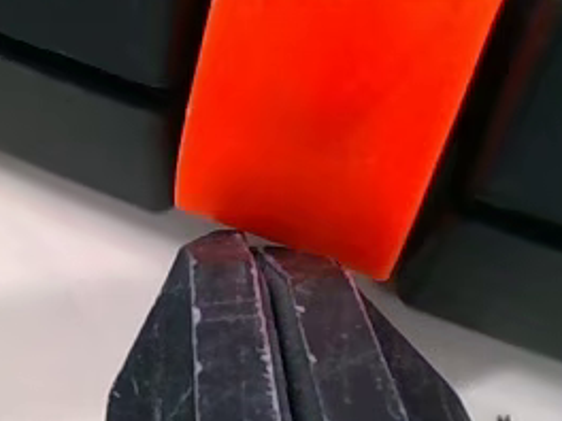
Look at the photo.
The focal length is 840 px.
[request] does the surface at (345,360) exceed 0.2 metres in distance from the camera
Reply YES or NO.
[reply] NO.
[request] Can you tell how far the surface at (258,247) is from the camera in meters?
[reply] 0.089 metres.
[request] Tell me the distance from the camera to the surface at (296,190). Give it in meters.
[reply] 0.090 metres.
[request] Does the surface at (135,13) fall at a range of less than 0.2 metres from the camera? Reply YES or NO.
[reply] YES.
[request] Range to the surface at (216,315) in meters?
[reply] 0.074 metres.
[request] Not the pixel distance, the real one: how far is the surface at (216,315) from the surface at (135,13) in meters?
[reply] 0.033 metres.
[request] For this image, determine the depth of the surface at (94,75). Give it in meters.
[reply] 0.098 metres.
